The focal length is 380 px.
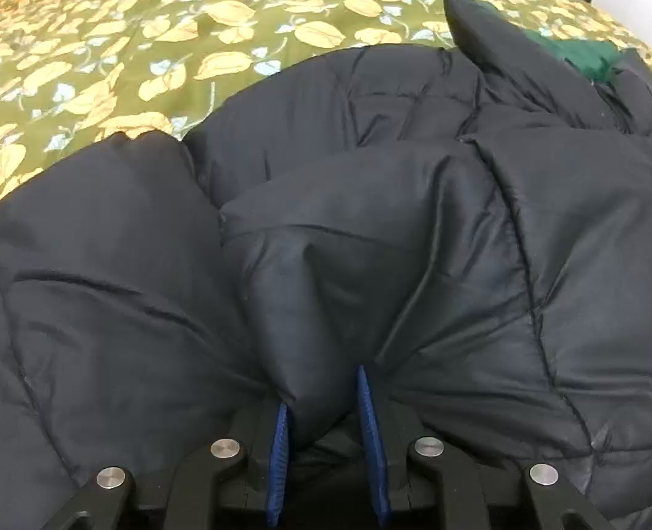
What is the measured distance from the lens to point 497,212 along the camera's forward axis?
0.11m

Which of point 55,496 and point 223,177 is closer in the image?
point 55,496

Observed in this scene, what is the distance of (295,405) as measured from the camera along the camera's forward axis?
91 mm

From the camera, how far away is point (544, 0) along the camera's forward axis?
0.46m

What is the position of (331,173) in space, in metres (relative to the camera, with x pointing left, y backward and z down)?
(-0.002, -0.107, -0.026)

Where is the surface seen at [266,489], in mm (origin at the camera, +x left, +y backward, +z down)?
(12, -65, 44)

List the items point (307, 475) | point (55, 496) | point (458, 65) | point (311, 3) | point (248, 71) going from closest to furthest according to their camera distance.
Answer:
1. point (55, 496)
2. point (307, 475)
3. point (458, 65)
4. point (248, 71)
5. point (311, 3)

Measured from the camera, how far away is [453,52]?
18.3 centimetres

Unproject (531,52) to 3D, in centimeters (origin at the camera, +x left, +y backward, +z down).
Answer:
(-12.3, -17.8, -12.9)

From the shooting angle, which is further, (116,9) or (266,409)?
(116,9)

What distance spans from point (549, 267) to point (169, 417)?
11.4cm

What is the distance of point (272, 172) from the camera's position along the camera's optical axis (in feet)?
0.44

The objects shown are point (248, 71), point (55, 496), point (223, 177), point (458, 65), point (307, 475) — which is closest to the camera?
point (55, 496)

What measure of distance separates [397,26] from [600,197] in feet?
0.79

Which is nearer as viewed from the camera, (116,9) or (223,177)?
(223,177)

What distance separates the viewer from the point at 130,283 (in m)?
0.10

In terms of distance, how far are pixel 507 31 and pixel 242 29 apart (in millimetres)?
190

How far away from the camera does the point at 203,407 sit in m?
0.09

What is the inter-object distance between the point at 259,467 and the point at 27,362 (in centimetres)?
7.2

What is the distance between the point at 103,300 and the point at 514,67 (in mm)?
221

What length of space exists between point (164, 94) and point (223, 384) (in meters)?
0.18

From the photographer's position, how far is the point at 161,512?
0.190 feet

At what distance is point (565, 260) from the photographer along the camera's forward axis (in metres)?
0.10
